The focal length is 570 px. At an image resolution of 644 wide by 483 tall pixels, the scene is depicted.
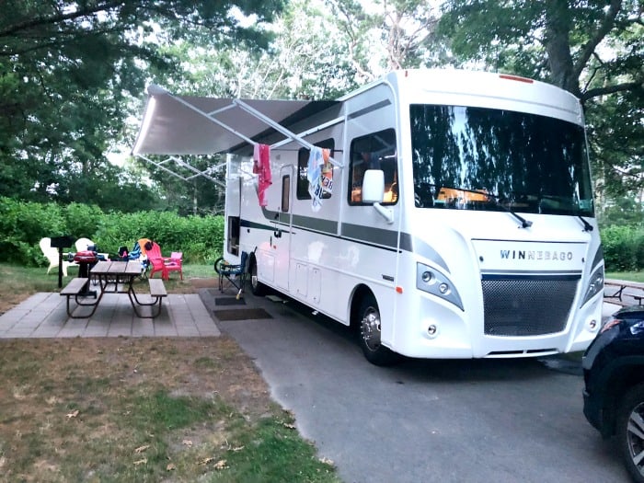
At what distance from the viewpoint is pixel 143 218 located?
16781 mm

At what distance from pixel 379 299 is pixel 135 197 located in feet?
75.0

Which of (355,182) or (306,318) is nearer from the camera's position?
(355,182)

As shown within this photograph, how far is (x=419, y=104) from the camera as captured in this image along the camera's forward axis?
5.54 metres

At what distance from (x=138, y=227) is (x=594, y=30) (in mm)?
12441

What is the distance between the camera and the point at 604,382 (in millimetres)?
3754

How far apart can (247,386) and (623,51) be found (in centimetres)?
881

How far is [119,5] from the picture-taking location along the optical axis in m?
6.36

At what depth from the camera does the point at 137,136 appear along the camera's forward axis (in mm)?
10133

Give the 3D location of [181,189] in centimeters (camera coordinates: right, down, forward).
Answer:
(-716, -263, 2912)

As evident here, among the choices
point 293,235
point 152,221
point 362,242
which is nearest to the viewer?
point 362,242

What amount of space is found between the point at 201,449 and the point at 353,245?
10.4 ft

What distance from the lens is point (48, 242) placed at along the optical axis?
12227 millimetres

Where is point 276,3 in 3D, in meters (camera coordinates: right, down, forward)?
(-0.55, -2.90, 6.95)

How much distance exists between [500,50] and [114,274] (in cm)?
771

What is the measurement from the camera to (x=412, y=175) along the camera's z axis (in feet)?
17.8

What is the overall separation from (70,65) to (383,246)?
477cm

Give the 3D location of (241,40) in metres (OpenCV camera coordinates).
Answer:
(-1.01, -2.54, 7.19)

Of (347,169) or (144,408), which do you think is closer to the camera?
(144,408)

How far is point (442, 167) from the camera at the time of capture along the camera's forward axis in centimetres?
548

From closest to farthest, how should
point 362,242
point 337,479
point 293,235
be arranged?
point 337,479 < point 362,242 < point 293,235

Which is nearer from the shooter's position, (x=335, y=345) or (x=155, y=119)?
(x=335, y=345)

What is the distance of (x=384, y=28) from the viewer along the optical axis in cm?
2736
